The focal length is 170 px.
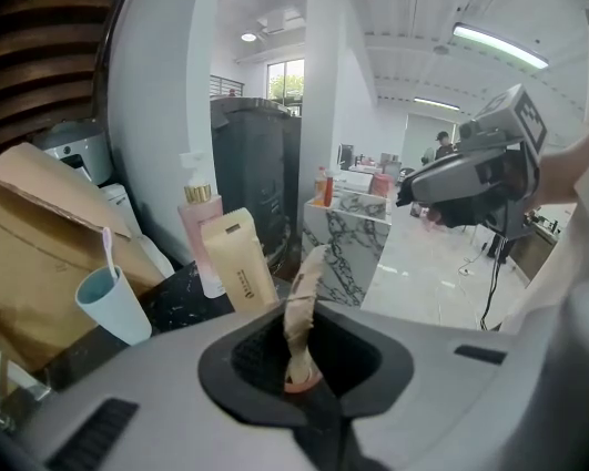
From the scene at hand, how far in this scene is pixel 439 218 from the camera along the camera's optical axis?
166 mm

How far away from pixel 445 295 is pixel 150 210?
265.3cm

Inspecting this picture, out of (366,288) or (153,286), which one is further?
(366,288)

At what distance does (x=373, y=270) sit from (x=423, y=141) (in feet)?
18.740

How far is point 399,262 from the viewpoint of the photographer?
1773 millimetres

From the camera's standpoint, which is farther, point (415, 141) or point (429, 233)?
point (415, 141)

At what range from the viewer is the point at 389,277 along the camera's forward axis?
1.576m

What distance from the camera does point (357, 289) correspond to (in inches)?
39.63

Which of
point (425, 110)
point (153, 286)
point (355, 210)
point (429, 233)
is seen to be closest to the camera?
point (153, 286)

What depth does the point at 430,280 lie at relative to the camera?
148.7 centimetres

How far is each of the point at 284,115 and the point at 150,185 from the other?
0.908m

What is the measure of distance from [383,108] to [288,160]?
5271 millimetres

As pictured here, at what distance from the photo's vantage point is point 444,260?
174.4cm

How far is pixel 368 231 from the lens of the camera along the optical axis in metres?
0.798

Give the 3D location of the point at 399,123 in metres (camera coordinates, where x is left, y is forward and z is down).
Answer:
(-3.349, 4.062, -3.522)

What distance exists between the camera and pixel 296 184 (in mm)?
1364

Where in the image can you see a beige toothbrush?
(305,300)

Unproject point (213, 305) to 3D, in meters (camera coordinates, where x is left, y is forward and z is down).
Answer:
(0.151, 0.289, 0.132)
